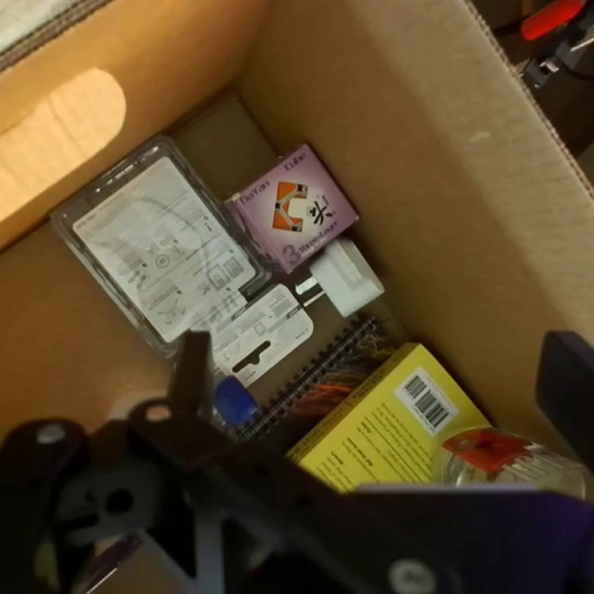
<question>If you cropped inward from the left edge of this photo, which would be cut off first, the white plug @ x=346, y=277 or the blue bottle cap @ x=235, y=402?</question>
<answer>The blue bottle cap</answer>
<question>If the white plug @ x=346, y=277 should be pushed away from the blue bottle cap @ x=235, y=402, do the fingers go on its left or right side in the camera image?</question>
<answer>Left</answer>
